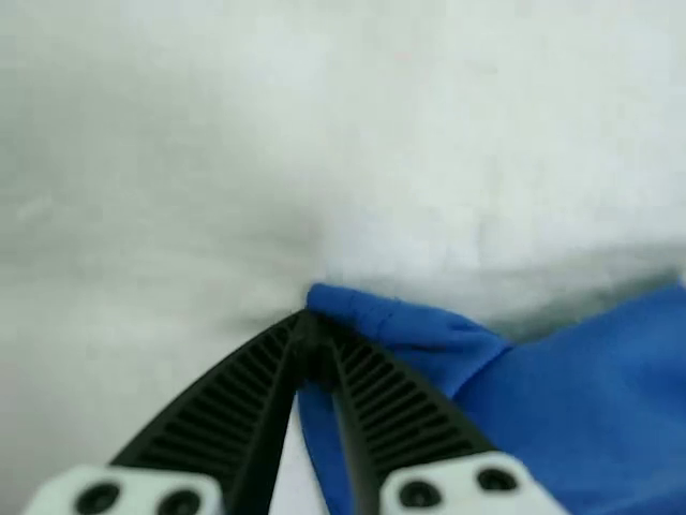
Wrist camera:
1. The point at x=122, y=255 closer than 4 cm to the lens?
no
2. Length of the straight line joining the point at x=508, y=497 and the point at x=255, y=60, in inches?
3.3 in
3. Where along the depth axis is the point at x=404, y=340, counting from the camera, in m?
0.120 m
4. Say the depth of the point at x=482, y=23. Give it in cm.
8.5 cm
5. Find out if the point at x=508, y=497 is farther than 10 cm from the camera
no
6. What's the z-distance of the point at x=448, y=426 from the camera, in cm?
8.8 cm
